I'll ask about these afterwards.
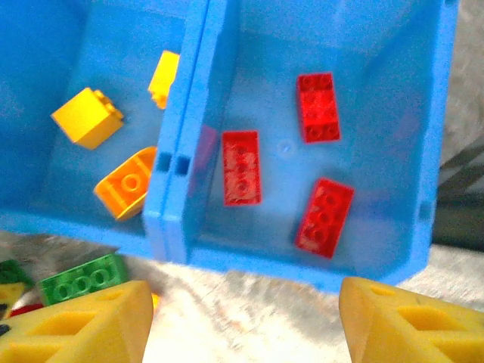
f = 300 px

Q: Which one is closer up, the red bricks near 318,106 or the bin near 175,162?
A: bin
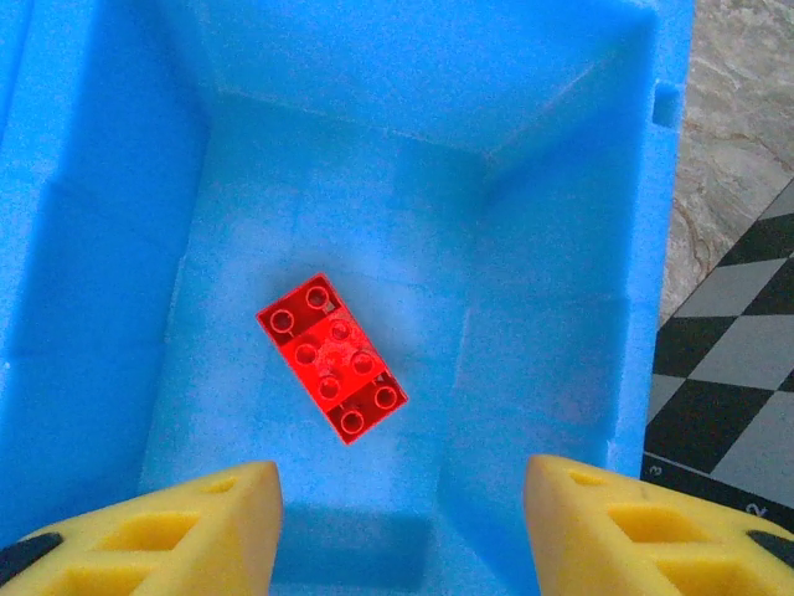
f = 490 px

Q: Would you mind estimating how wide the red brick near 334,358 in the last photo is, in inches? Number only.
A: 1.2
